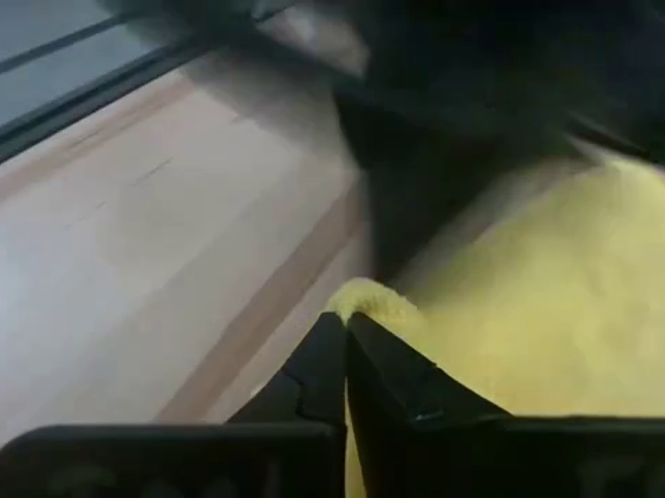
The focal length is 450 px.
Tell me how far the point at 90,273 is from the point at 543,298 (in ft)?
0.563

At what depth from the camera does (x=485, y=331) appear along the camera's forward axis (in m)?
0.166

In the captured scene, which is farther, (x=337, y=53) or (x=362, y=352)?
(x=337, y=53)

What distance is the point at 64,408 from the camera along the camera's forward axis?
12.8 centimetres

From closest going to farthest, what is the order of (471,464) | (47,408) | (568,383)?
(471,464), (47,408), (568,383)

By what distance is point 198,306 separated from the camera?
158mm

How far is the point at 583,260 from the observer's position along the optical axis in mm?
195

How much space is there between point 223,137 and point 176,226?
6.1 cm

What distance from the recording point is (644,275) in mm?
195

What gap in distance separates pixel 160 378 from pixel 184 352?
0.45 inches

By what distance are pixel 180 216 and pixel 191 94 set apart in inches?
3.50

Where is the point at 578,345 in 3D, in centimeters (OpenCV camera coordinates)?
(8.9, 3.5, 17.0)

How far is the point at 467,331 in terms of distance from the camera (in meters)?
0.164

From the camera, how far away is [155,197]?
7.32 inches

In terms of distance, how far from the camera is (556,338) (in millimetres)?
170

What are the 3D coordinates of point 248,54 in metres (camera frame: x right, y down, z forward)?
(-0.051, -0.118, 0.270)

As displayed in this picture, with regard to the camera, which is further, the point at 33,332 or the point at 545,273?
the point at 545,273

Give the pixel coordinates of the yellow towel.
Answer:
(363, 296)
